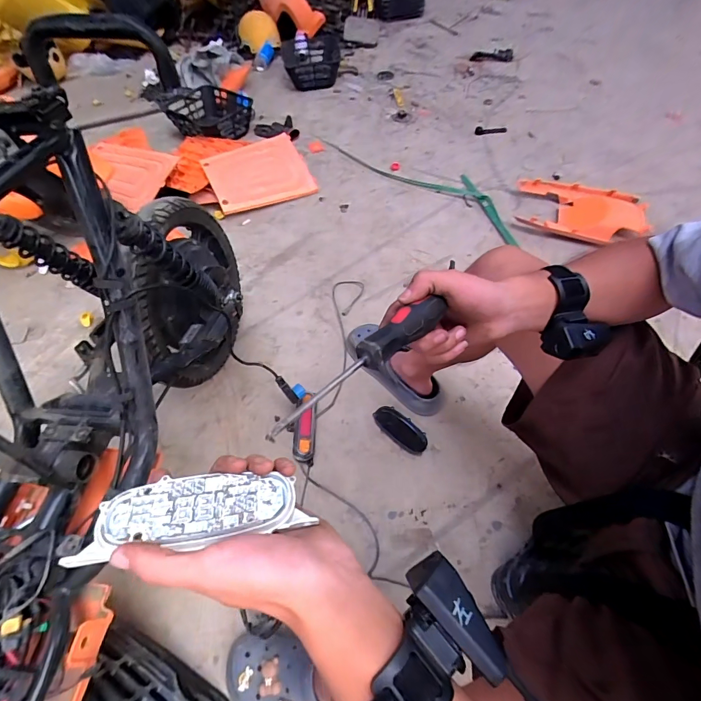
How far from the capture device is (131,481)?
513 mm

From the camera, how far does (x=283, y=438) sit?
32.55 inches

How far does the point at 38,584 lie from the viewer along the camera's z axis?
42.4 cm

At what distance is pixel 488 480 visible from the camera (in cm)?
75.9

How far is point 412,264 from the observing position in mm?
1121

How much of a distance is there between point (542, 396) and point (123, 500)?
1.493ft

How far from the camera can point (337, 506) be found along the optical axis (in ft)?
2.41

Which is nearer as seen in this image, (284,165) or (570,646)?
(570,646)

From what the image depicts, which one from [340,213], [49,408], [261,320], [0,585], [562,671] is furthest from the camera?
[340,213]

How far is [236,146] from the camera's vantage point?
1.48 m

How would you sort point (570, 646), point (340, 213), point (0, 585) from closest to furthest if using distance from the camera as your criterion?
point (570, 646)
point (0, 585)
point (340, 213)

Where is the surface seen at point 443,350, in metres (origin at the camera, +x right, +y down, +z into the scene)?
(0.090, 0.000, 0.366)

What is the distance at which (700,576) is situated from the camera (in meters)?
0.32

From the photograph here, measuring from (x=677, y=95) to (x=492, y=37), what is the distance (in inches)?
48.04

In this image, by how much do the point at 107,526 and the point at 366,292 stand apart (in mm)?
881

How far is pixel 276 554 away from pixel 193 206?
0.73 m

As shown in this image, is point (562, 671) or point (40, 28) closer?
point (562, 671)

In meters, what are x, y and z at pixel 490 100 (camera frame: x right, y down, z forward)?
(0.667, -1.198, 1.798)

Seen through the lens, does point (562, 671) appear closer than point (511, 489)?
Yes

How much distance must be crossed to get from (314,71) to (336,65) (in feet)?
0.63

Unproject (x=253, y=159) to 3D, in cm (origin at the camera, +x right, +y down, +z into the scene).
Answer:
(-36.2, -71.4, 140.3)

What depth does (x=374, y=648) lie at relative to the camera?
0.21 meters

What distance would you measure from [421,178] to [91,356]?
126.6 cm
